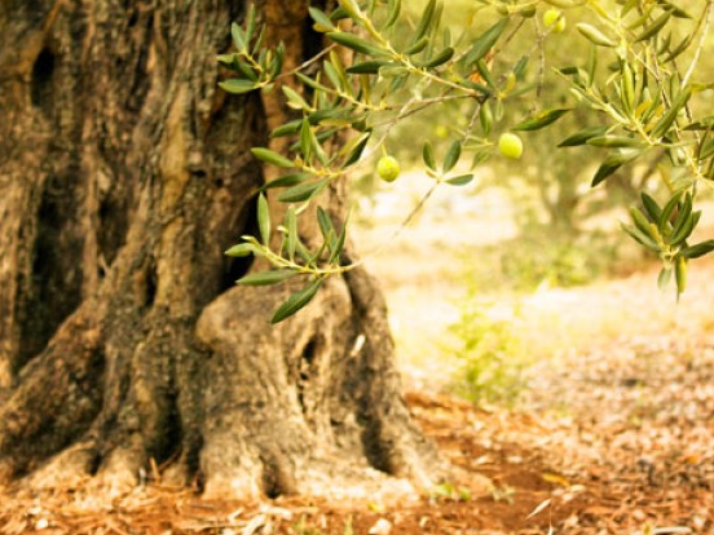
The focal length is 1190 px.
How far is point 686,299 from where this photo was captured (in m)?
11.1

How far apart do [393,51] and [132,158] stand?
2939 mm

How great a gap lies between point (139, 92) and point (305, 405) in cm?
162

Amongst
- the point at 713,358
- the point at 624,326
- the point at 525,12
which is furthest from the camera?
the point at 624,326

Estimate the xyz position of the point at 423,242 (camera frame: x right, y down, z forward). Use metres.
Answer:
(1.13, -0.42, 19.92)

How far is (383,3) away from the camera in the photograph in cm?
255

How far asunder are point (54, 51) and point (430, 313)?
266 inches

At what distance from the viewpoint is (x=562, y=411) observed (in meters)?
6.83

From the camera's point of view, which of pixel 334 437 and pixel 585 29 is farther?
pixel 334 437

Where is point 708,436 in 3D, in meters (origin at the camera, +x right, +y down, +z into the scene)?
(1.80, 0.87, 5.95)

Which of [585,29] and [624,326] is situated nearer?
[585,29]

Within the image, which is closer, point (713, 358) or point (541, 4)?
point (541, 4)

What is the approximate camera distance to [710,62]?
13.0 metres

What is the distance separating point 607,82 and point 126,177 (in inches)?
131

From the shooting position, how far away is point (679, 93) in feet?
6.68

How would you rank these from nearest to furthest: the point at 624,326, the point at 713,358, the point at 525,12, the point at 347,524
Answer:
the point at 525,12
the point at 347,524
the point at 713,358
the point at 624,326

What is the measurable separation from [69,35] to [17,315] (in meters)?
1.27

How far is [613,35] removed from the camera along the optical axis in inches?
87.7

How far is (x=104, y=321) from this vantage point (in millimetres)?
4844

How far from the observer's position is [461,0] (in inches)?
526

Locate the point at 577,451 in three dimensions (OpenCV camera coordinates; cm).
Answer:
(106, 89, 566)

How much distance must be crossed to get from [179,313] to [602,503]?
1.83 meters

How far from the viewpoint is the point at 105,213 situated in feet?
17.1
